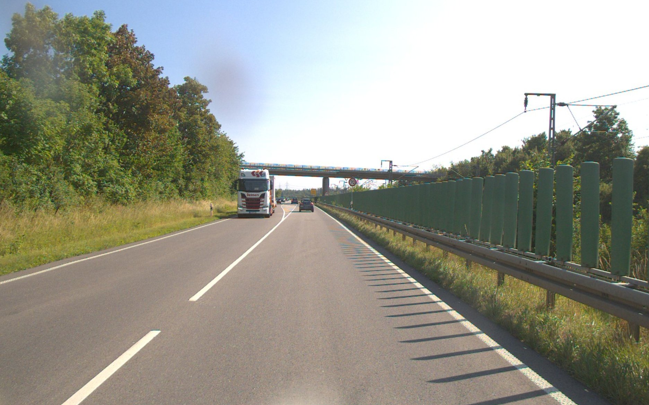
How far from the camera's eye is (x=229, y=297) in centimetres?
874

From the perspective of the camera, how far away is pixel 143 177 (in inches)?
1386

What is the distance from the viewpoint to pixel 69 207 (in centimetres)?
2302

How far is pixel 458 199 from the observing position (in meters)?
12.6

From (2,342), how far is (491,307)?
5976mm

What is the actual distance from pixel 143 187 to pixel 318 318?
101ft

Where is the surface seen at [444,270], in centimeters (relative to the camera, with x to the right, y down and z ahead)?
(241, 131, 1125)

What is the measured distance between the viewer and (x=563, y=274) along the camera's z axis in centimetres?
650

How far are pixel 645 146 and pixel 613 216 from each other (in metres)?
58.6

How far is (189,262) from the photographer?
13291 millimetres

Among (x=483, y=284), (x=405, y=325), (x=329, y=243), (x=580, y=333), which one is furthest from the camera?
(x=329, y=243)

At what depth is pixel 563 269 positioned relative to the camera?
6.50 m

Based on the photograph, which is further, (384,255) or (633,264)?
(384,255)

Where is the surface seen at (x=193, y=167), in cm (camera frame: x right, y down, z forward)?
(-1109, -283, 4738)

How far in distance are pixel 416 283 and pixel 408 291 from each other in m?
0.87

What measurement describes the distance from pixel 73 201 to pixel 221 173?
145ft

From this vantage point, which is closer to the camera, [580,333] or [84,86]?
[580,333]

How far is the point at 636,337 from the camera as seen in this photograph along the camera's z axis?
550cm

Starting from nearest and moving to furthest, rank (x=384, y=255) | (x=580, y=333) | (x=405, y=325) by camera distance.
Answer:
(x=580, y=333), (x=405, y=325), (x=384, y=255)

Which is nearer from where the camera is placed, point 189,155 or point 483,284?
point 483,284

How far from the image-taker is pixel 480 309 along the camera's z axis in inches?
307

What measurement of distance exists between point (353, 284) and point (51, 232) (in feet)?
40.6

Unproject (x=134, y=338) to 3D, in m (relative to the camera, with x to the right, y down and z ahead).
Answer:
(-2.08, 1.41, 6.13)
